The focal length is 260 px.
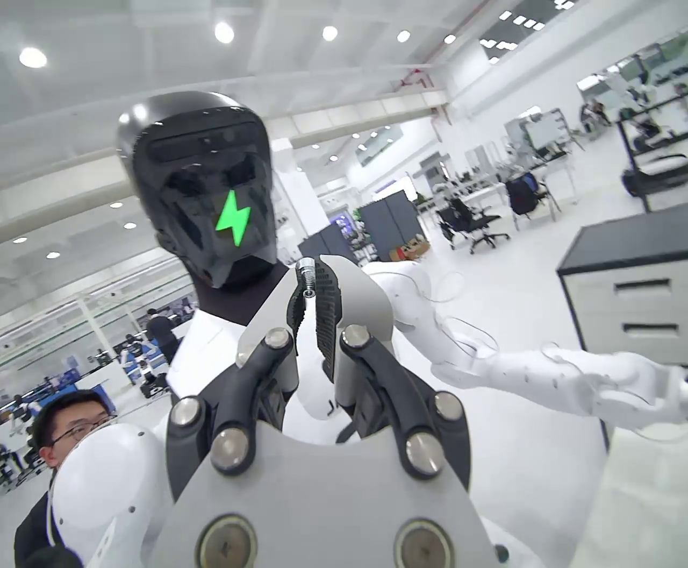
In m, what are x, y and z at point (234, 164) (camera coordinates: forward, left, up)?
(0.289, 0.103, 0.125)

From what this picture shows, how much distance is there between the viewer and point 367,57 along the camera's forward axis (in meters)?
4.931

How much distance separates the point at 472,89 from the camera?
6004 mm

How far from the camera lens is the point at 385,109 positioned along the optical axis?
6227 mm

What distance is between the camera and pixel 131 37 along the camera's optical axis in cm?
277.1

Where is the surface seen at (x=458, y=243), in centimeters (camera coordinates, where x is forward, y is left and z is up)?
(454.5, -238.1, 56.6)

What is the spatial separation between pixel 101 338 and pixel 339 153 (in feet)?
22.302

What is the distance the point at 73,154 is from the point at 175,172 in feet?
17.499

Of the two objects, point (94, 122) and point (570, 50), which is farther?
point (570, 50)

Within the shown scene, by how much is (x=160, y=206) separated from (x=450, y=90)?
28.195 ft

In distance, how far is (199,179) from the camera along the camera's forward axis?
0.277m

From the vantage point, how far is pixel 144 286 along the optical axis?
566.3cm

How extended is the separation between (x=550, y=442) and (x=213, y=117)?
159.7 cm

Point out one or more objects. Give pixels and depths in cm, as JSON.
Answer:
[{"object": "small bolt", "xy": [305, 268], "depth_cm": 12.9}]

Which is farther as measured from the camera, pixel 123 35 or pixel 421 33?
pixel 421 33

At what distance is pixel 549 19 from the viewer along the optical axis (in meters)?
4.321

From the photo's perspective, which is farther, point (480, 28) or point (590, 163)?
point (480, 28)

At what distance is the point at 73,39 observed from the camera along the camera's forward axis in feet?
8.077
